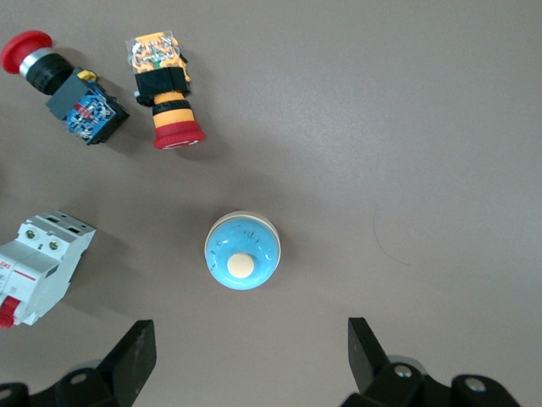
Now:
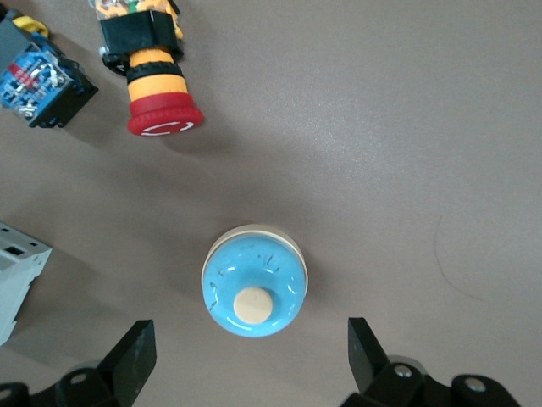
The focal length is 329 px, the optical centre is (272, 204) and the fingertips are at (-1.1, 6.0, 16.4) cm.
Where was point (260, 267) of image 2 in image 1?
[245, 240]
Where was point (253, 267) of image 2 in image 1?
[240, 240]
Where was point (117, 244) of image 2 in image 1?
[143, 225]
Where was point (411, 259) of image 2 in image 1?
[356, 235]
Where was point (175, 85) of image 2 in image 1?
[186, 116]
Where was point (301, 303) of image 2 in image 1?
[275, 266]
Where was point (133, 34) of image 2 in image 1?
[157, 83]
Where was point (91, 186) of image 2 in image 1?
[124, 184]
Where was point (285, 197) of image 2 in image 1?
[264, 190]
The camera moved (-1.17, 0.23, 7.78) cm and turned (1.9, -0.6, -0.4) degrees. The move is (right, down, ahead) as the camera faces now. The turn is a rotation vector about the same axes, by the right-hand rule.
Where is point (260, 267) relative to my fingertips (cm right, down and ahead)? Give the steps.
Match in image 1: (245, 240)
Lens distortion: small
With the camera's turn undone = (245, 240) rotated by (-1.9, 0.6, 0.4) degrees = (248, 251)
Parallax in y = 251 - 267 = -16 px
Pixels from centre = 251 - 204 = 47 px
Depth = (focal length * move down - pixels from centre * move ahead) / parallax = (329 * 0.23 - 47 * 7.78) / (-16) = (75.67 - 365.66) / (-16) = -289.99 / (-16) = 18.1 cm
Right of the camera = (x - centre x) * depth / focal length = (260 - 272) * 18.1 / 329 = -0.7 cm
Down from the camera = (y - centre y) * depth / focal length = (267 - 204) * 18.1 / 329 = 3.5 cm
From the fingertips = (right, down, depth) - fingertips = (-0.7, 3.5, 18.1) - (-1.1, 6.0, 16.4) = (0.4, -2.5, 1.7) cm
Would the fingertips close on that exact spot? no
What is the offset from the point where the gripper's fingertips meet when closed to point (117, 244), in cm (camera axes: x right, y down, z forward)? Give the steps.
Match in image 1: (143, 225)
Lens distortion: small
With the camera's turn undone = (143, 225) rotated by (-1.9, 0.6, 0.4) degrees = (146, 235)
Parallax in x = 146 - 117 = 29 px
Pixels from centre = 146 - 272 = -126 px
Depth = (focal length * move right - pixels from centre * move ahead) / parallax = (329 * (-1.17) - (-126) * 7.78) / 29 = (-384.93 - (-980.28)) / 29 = 595.35 / 29 = 20.5 cm
Right of the camera = (x - centre x) * depth / focal length = (117 - 272) * 20.5 / 329 = -9.7 cm
Down from the camera = (y - centre y) * depth / focal length = (244 - 204) * 20.5 / 329 = 2.5 cm
From the fingertips = (right, down, depth) - fingertips = (-9.7, 2.5, 20.5) - (-1.1, 6.0, 16.4) = (-8.6, -3.5, 4.1) cm
Would the fingertips close on that exact spot? no
